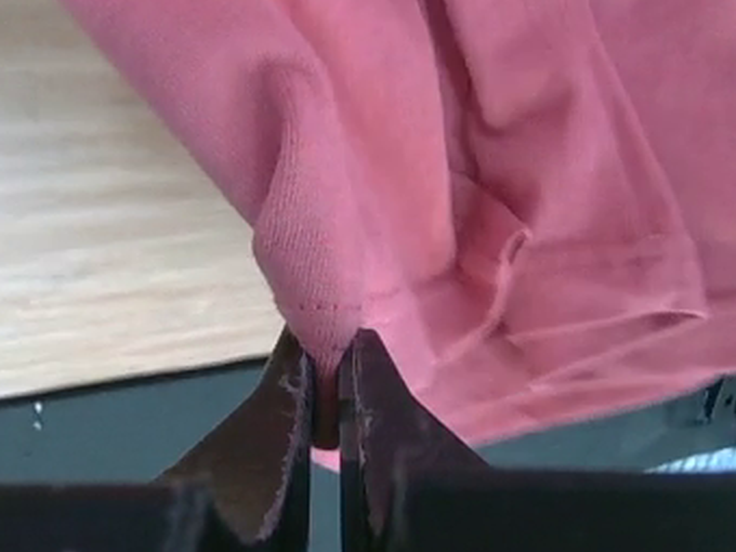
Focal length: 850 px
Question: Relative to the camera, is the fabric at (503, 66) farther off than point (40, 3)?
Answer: yes

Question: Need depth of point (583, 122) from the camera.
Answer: The depth is 0.250 m.

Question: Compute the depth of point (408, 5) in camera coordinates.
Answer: Roughly 0.227 m.

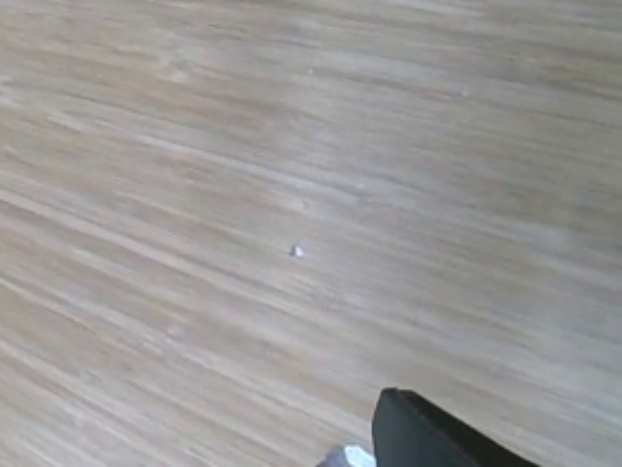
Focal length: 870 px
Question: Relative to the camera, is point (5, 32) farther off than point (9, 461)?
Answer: no

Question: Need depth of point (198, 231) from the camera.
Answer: The depth is 0.258 m.

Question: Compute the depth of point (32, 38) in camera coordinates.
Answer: Roughly 0.279 m.

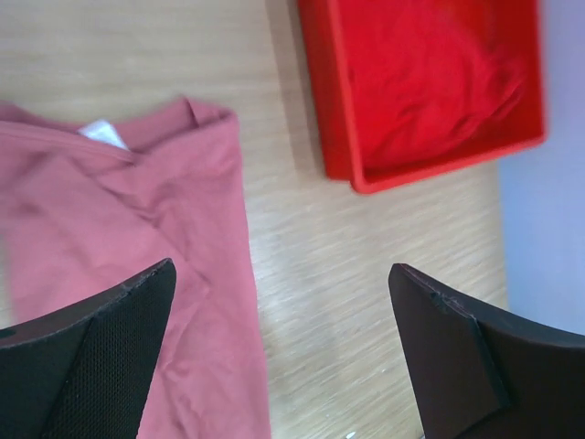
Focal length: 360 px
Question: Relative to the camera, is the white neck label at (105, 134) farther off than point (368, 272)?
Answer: no

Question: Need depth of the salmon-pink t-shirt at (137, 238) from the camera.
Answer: The depth is 0.359 m.

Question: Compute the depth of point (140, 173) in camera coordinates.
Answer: Roughly 0.357 m.

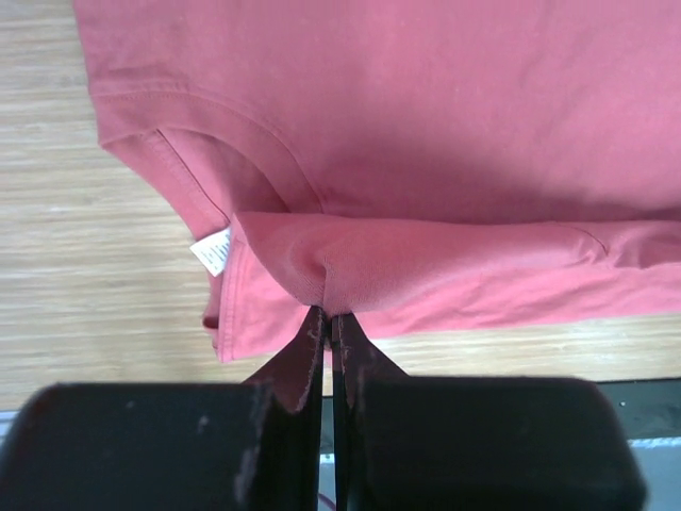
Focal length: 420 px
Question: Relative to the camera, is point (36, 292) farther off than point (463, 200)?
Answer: yes

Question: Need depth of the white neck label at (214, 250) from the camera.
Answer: The depth is 0.273 m.

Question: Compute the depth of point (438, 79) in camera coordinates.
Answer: Roughly 0.210 m.

